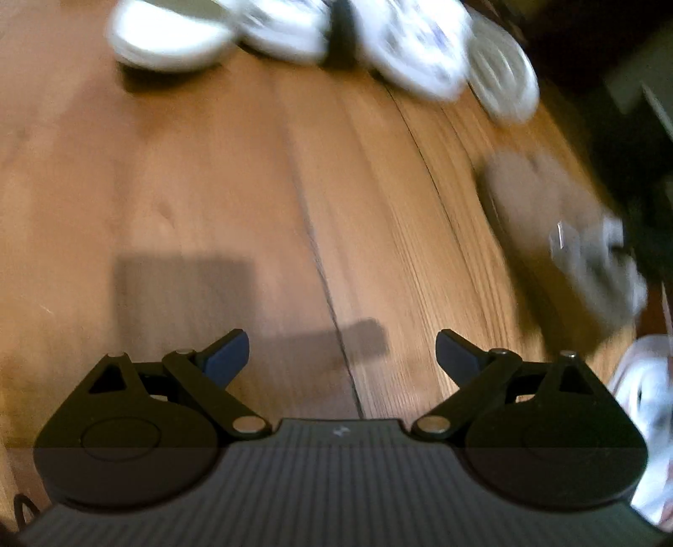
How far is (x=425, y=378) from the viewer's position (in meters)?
0.224

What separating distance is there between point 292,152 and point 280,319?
0.140m

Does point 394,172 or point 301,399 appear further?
point 394,172

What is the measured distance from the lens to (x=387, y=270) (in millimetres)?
245

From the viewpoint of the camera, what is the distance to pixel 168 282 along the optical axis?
0.181m

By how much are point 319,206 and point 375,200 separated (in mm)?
53

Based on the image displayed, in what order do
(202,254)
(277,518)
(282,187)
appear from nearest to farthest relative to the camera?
(277,518), (202,254), (282,187)

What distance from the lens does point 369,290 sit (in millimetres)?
233

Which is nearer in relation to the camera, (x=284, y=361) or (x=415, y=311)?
(x=284, y=361)

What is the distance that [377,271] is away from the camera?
9.50 inches

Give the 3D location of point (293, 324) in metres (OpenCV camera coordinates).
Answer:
(-0.030, 0.039, 0.203)

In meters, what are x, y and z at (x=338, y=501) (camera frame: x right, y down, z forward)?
(0.000, 0.039, 0.041)

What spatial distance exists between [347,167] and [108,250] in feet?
0.670

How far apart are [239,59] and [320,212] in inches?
8.05

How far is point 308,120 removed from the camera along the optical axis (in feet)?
0.892

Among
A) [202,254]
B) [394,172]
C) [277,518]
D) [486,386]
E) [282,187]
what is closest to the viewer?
[277,518]

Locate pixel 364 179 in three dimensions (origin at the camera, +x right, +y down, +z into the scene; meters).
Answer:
(0.022, -0.075, 0.269)

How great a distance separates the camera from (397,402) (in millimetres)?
209

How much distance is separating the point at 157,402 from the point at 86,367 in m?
0.142

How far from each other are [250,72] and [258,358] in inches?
10.74

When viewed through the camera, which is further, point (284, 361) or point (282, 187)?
point (282, 187)

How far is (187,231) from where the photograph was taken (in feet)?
0.646

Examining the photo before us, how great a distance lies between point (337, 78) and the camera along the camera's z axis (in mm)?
313
